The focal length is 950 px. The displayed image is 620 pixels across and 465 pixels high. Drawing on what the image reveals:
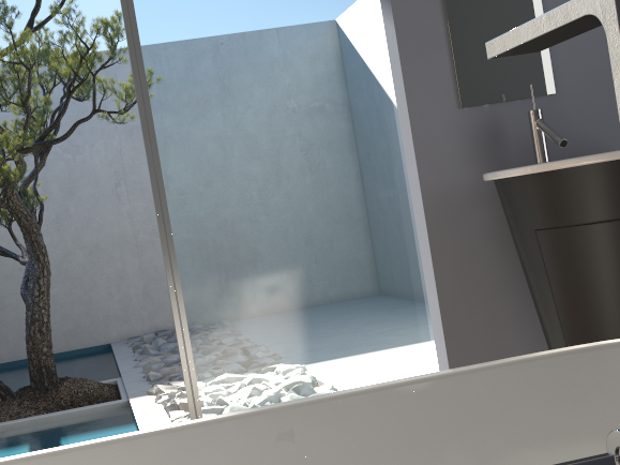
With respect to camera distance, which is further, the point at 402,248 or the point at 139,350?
the point at 139,350

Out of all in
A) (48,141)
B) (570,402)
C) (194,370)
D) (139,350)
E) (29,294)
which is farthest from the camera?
(139,350)

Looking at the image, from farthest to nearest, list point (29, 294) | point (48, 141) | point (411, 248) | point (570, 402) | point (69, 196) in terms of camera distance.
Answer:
point (69, 196)
point (29, 294)
point (48, 141)
point (411, 248)
point (570, 402)

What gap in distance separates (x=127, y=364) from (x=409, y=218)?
14.1 feet

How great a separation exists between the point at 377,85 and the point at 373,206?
1.40ft

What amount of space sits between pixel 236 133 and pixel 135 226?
231 inches

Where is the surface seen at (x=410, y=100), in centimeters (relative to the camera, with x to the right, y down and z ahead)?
(34, -45, 329)

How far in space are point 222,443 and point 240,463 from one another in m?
0.05

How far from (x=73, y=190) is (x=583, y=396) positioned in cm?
766

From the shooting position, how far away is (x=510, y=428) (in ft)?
5.43

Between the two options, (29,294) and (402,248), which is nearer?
(402,248)

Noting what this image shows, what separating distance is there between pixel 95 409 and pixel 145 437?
14.0 ft

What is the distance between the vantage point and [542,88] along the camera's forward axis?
3397 millimetres

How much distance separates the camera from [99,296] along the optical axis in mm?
8858

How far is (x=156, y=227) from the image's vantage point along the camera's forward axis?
29.5ft

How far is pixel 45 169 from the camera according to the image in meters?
8.75

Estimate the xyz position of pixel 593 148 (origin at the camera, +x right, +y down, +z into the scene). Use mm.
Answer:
(999, -296, 3451)

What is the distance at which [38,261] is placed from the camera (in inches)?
233

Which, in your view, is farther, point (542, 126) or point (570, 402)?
point (542, 126)

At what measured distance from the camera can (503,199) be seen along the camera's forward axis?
2.97 meters

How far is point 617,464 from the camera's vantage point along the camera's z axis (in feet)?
2.41

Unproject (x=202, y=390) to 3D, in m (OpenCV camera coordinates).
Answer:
(-0.37, 0.54, 3.22)

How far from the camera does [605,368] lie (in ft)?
5.54
